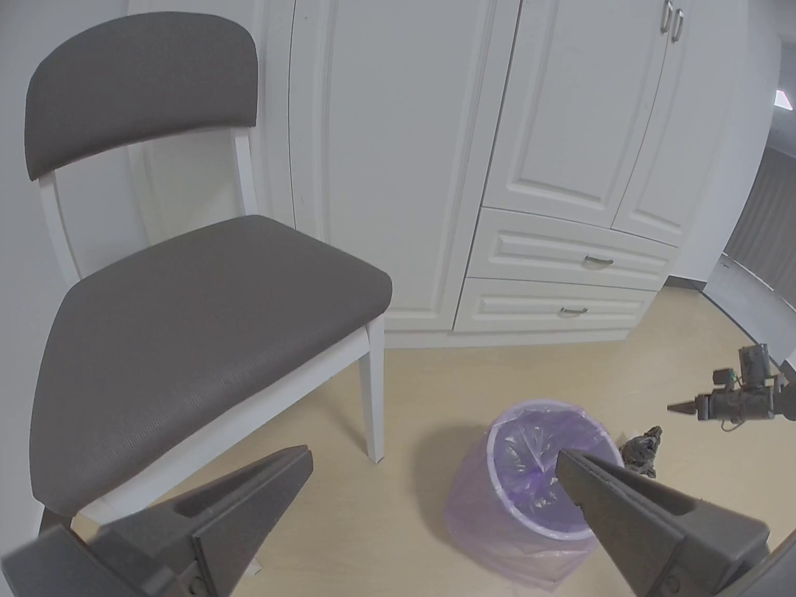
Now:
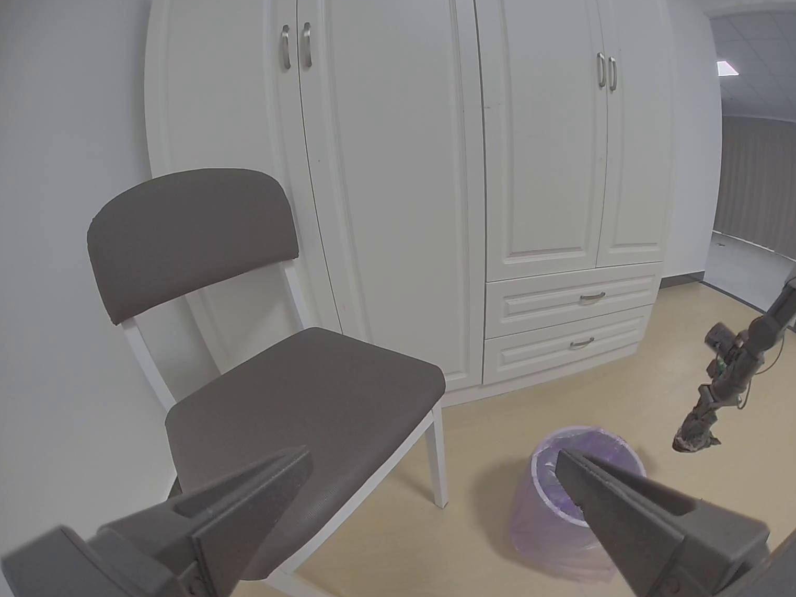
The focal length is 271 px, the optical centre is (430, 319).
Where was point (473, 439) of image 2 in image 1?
[428, 390]
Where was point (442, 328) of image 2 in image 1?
[417, 250]
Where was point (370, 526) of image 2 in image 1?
hidden
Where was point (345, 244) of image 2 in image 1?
[316, 122]
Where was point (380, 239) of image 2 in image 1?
[360, 122]
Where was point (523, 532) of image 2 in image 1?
[461, 516]
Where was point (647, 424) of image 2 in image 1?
[623, 417]
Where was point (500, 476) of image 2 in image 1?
[450, 439]
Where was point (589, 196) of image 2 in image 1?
[623, 143]
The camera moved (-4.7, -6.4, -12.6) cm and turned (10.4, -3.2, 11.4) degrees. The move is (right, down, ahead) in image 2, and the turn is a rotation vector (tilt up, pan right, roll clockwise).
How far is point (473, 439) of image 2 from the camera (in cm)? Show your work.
Same point in image 1: (428, 390)
Lens distortion: small
Without the rotation = (428, 390) rotated by (-10.4, 3.2, -11.4) degrees = (464, 443)
Shift in x = 464 - 473 = -9 px, too small to triangulate
Depth: about 79.0 cm
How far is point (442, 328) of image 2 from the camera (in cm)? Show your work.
Same point in image 1: (417, 250)
Lens distortion: small
Without the rotation = (417, 250) rotated by (-10.4, 3.2, -11.4) degrees = (424, 303)
Shift in y = 303 - 328 = -25 px
Pixels from centre = 303 - 319 = -16 px
Depth = (focal length * move down - pixels from centre * move ahead) / shift = (271 * (-6.4) - (-16) * (-12.6)) / (-25) = (-1734.4 - 201.6) / (-25) = -1936 / (-25) = 77.4 cm
